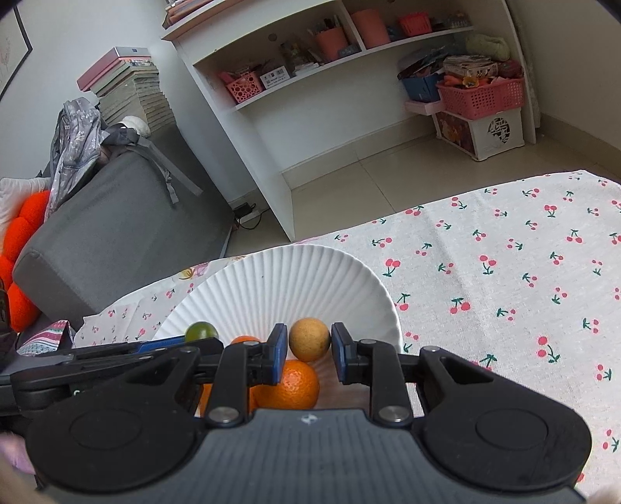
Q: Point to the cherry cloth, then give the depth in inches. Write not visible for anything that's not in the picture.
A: (504,271), 7 in
